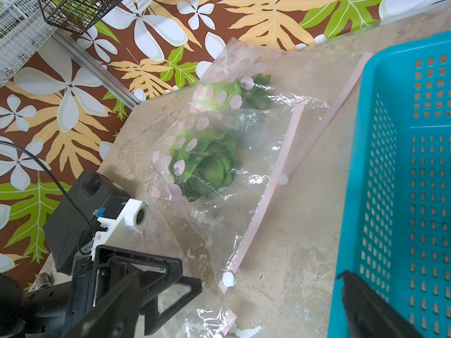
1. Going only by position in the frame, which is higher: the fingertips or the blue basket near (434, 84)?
The blue basket near (434, 84).
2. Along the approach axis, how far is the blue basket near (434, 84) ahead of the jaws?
Approx. 20.9cm.
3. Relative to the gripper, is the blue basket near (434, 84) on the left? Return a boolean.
False
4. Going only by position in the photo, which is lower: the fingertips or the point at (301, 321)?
The point at (301, 321).
